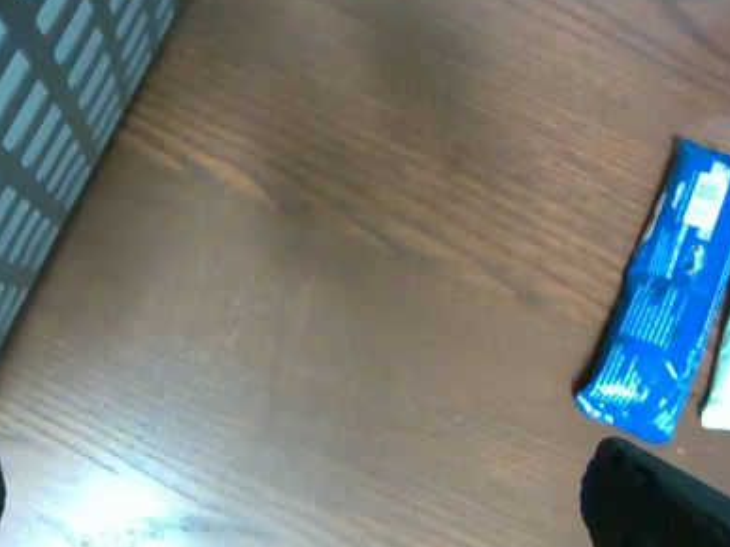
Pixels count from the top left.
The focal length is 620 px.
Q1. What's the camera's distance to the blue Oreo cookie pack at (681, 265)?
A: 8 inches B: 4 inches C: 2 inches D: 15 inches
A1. D

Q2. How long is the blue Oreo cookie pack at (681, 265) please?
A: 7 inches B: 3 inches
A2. A

